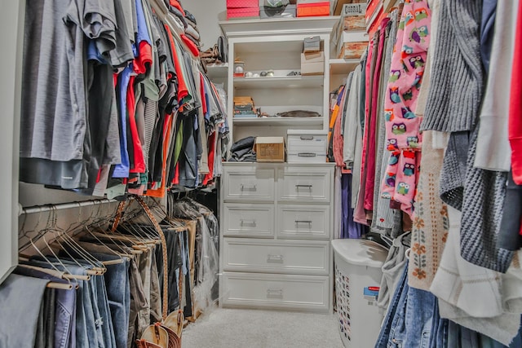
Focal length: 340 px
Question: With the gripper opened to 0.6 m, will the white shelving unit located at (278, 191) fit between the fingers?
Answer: No.

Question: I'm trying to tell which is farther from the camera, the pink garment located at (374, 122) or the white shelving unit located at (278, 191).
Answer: The white shelving unit.

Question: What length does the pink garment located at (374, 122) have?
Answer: 0.93 m.

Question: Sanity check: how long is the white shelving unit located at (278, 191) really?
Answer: 2.14 m.

